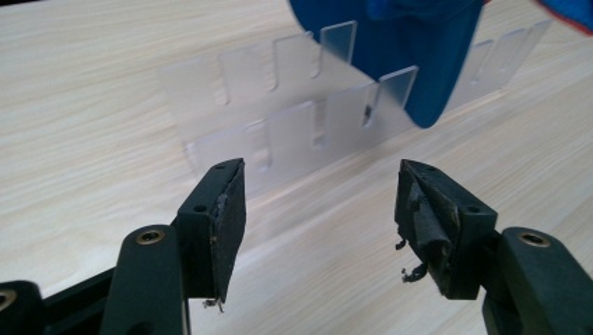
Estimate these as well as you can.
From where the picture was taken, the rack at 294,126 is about 169 mm away.
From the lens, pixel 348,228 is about 193 mm away.
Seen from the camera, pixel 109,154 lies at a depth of 220 mm.
